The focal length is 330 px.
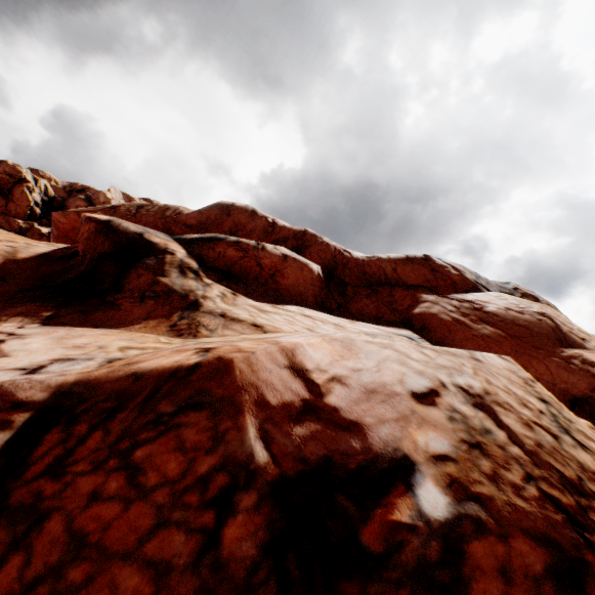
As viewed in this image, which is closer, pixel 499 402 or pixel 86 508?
pixel 86 508

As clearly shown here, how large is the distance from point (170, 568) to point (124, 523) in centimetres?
62

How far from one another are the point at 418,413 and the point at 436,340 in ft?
36.1

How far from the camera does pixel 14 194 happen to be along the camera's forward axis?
57.0 meters

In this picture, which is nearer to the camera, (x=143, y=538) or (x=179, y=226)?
(x=143, y=538)

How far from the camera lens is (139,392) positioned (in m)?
4.35

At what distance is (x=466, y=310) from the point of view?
15.8 meters

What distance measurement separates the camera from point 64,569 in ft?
9.46

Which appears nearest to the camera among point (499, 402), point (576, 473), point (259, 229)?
point (576, 473)

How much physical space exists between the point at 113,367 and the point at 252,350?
236 cm

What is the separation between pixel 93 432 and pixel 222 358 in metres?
1.72

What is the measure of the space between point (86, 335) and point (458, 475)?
875 cm

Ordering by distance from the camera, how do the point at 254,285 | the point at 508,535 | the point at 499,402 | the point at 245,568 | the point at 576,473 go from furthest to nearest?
the point at 254,285 > the point at 499,402 > the point at 576,473 > the point at 508,535 > the point at 245,568

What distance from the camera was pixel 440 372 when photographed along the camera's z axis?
18.6 feet

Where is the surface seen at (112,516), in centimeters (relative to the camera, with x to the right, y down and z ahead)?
(-172, 203, 308)

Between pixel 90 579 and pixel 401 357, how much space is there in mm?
4882

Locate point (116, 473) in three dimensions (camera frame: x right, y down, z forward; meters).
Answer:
(-1.87, 1.82, 3.43)

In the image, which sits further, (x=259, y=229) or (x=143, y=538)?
(x=259, y=229)

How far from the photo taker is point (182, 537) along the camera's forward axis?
9.55ft

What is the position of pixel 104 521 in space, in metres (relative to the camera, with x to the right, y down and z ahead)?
(-1.77, 2.07, 3.06)

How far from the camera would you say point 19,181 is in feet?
190

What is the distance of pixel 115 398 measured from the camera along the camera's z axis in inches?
172

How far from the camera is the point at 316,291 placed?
1623 centimetres
